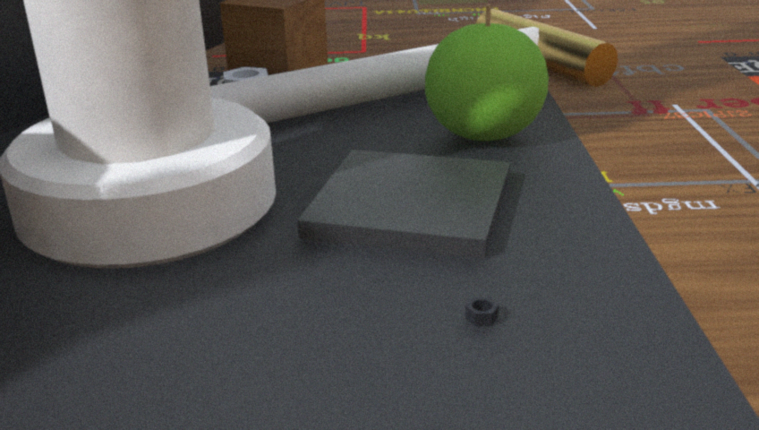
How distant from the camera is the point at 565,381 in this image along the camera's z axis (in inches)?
9.35

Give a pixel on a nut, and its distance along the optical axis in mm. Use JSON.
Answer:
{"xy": [481, 311], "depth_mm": 262}

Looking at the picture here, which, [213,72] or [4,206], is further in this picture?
[213,72]

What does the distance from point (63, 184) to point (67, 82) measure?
0.124 feet

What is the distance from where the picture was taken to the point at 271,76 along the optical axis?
1.418ft

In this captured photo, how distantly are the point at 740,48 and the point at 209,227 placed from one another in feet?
1.356

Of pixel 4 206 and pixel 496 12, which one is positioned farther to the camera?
pixel 496 12

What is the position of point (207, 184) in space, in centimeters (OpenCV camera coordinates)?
(-6.4, -1.2, 29.9)

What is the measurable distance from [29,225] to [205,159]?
7.1 centimetres

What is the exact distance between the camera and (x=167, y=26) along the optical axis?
0.293 meters

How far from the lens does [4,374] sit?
0.247 m

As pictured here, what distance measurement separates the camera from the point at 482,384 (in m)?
0.237

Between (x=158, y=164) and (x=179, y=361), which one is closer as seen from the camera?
(x=179, y=361)

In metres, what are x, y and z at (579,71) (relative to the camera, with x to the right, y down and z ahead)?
(0.119, -0.086, 0.476)

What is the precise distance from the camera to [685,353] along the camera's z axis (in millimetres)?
248

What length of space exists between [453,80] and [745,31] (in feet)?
1.054

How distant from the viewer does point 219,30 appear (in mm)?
590

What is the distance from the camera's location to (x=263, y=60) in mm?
502
